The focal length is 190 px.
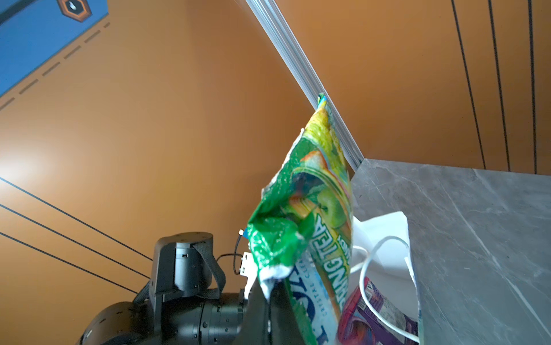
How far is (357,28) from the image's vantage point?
42.2 centimetres

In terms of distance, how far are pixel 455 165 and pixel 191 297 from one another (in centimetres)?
67.3

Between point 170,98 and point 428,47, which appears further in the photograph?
point 170,98

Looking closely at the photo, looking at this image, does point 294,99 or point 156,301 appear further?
point 294,99

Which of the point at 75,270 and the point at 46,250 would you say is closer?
the point at 46,250

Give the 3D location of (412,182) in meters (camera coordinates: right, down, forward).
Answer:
(0.421, 0.039, 0.567)

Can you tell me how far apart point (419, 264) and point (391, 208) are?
0.157 m

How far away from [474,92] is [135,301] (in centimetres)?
64.4

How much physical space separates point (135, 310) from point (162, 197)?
10.91 inches

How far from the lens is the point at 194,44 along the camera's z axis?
1.497 ft

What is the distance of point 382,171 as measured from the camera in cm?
66.3

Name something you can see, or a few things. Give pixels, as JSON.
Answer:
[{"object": "green snack packet", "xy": [310, 209]}, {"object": "purple packet", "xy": [372, 316]}]

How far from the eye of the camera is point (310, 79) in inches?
23.48

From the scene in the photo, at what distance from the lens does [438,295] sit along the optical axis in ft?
1.270

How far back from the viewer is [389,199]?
1.908ft

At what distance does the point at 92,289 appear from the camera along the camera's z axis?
41.3 centimetres

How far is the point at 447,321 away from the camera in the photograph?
35.8 centimetres

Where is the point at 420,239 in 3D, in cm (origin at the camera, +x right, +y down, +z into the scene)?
(36.6, 15.9, 46.8)
